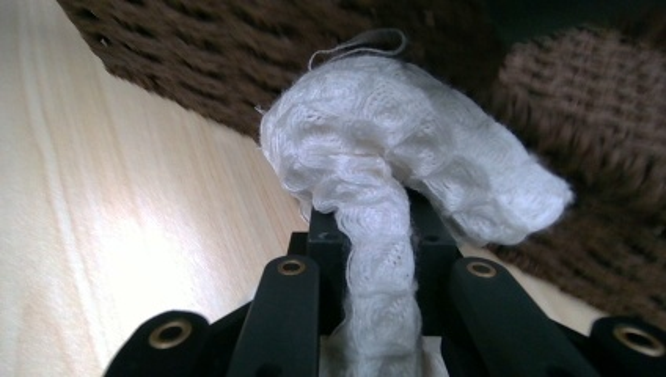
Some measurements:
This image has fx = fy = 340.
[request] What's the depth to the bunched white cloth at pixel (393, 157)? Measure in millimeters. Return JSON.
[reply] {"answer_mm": 79}
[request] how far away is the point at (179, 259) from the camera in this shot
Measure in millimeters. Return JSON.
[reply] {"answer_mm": 119}
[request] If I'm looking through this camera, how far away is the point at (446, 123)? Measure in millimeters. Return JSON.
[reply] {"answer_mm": 72}
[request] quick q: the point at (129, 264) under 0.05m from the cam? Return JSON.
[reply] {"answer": false}
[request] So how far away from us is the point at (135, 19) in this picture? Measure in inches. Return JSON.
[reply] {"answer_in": 4.4}
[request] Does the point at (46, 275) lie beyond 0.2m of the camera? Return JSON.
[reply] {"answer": false}
